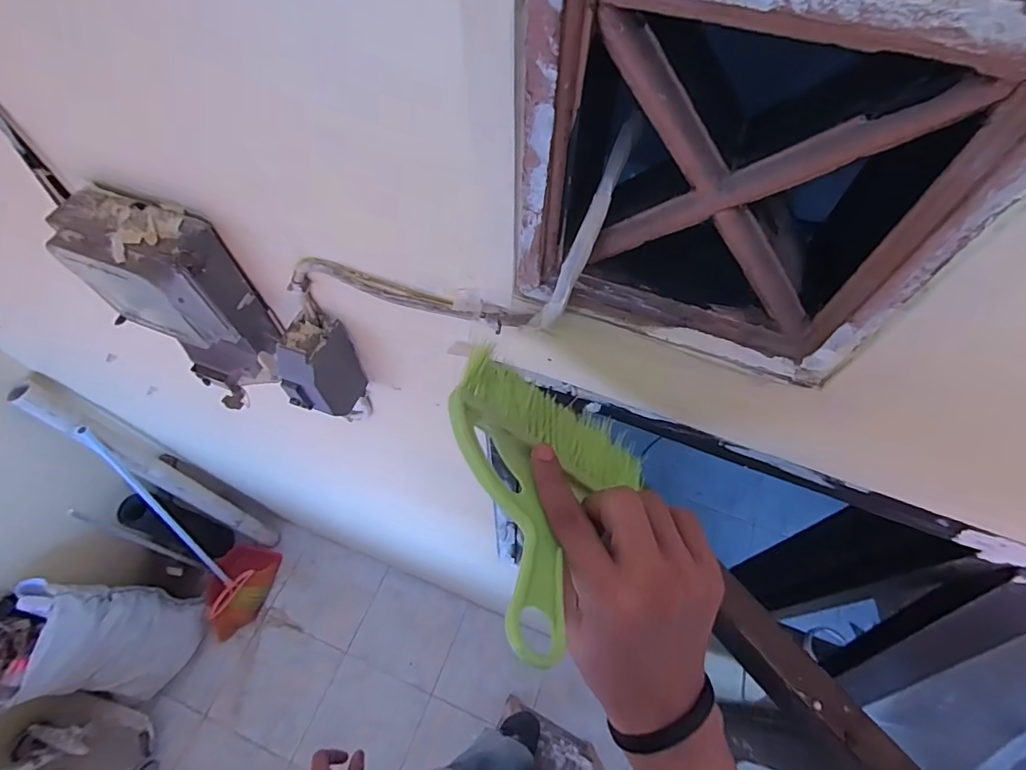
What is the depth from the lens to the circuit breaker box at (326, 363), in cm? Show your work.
Opposite edges: (325, 314), (325, 414)
Physical size across the line of sight ~ 10.3 cm
Size in the image = 414 - 314 = 100 px
Focal length ~ 490 px
Distance = focal length * physical size / size in the image = 490 * 10.3 / 100 = 50.5 cm
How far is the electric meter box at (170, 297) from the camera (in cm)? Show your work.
Opposite edges: (66, 198), (271, 361)
Physical size across the line of sight ~ 26.1 cm
Size in the image = sqrt((271 - 66)**2 + (361 - 198)**2) = 262 px
Distance = focal length * physical size / size in the image = 490 * 26.1 / 262 = 48.8 cm
